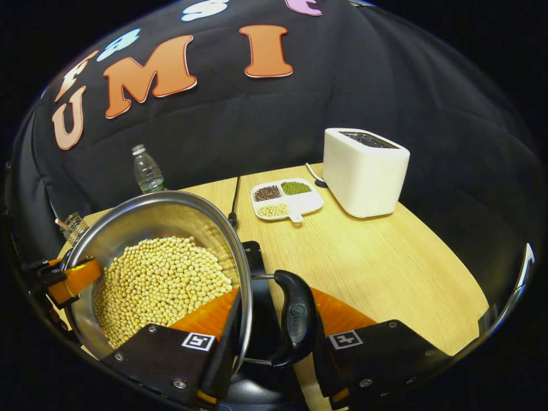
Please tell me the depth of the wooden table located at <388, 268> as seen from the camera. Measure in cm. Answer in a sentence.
The camera is 21.7cm from the wooden table located at <388, 268>.
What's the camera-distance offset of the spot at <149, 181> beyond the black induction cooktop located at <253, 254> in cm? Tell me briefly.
Roughly 9.8cm farther from the camera.
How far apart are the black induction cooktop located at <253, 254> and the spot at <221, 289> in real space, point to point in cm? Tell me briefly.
Best guess: 8.2cm.
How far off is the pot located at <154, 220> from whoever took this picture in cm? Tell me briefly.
Maybe 19.6cm.
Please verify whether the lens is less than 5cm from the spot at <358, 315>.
no
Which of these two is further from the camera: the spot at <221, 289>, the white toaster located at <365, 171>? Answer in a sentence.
I'd go with the white toaster located at <365, 171>.
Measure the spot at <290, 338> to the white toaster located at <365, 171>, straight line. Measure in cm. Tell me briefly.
Around 27.2cm, point to point.
